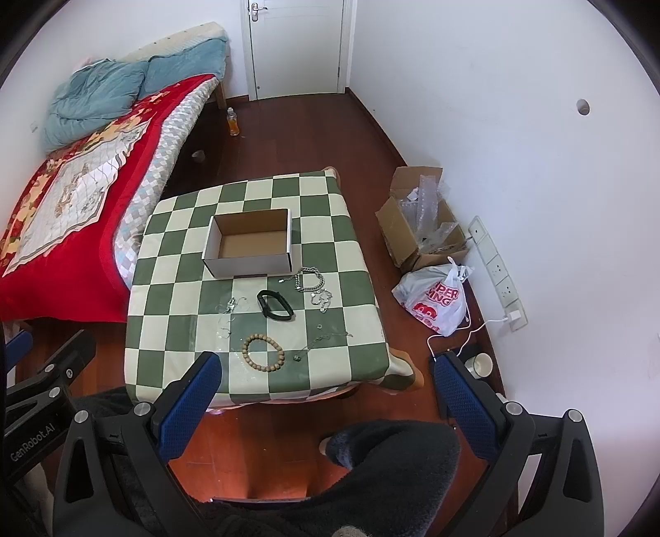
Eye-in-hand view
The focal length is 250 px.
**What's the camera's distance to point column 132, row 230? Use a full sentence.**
From where the picture was taken, point column 132, row 230 is about 570 millimeters away.

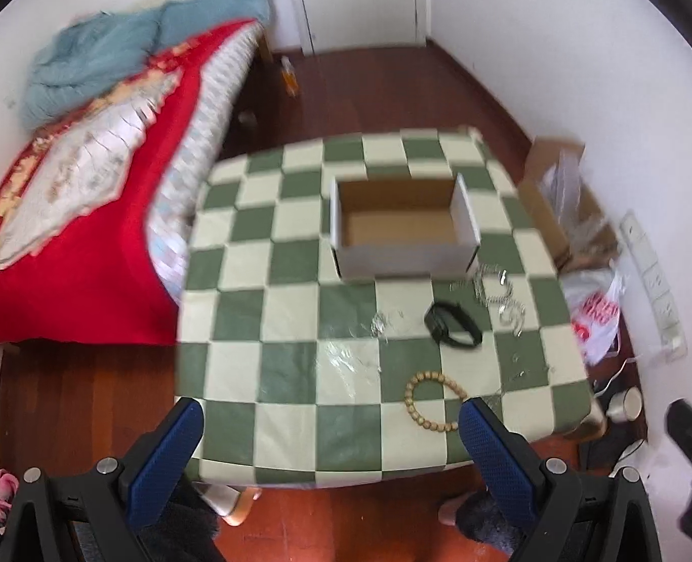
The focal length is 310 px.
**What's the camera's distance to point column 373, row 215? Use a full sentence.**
From where the picture was taken, point column 373, row 215 is about 457 millimeters away.

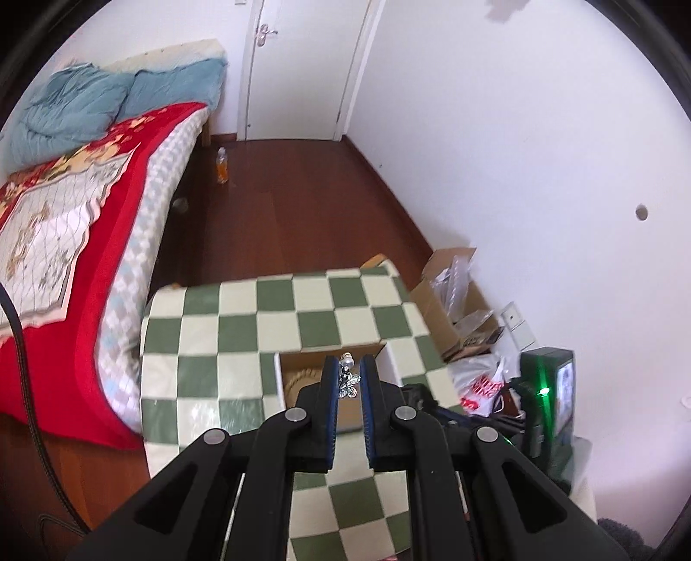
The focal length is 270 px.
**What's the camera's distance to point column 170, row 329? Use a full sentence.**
From where the picture was taken, point column 170, row 329 is about 403 millimeters away.

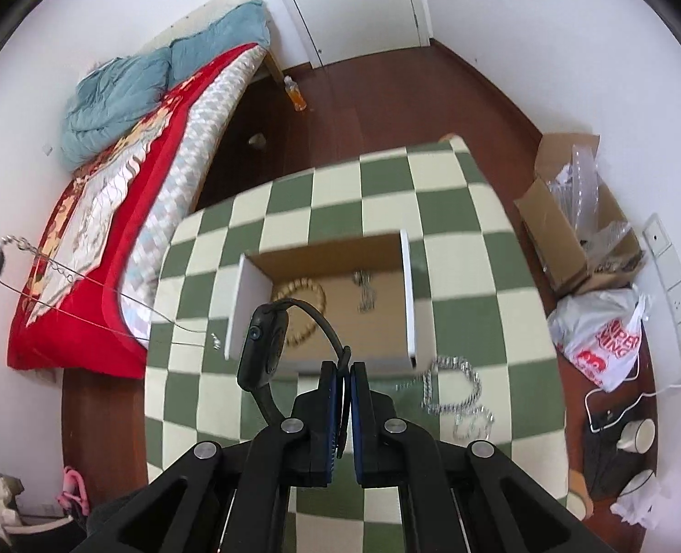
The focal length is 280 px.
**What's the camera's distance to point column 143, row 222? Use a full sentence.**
From where the picture was taken, point column 143, row 222 is about 510 millimeters away.

